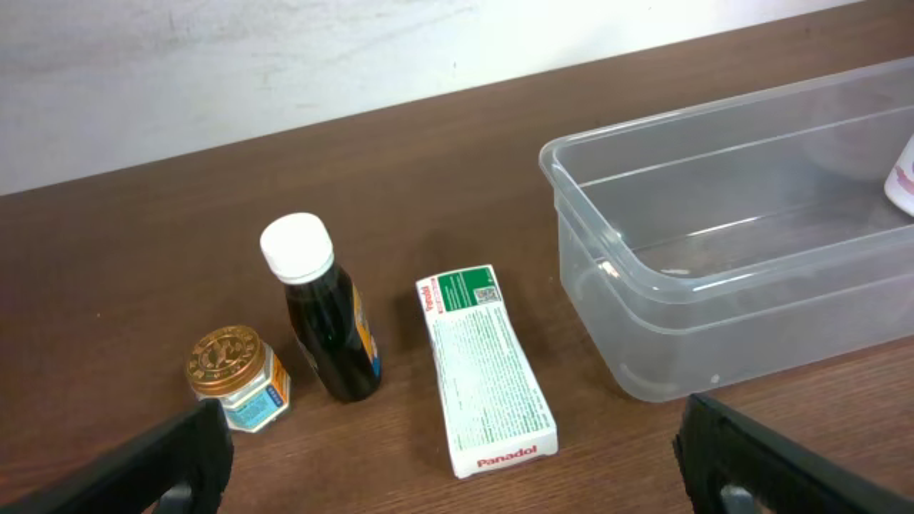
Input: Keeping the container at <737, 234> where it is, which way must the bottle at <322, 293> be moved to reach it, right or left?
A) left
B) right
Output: B
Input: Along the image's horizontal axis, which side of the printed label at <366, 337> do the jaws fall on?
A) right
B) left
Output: A
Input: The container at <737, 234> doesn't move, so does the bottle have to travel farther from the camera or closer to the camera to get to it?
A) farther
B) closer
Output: A
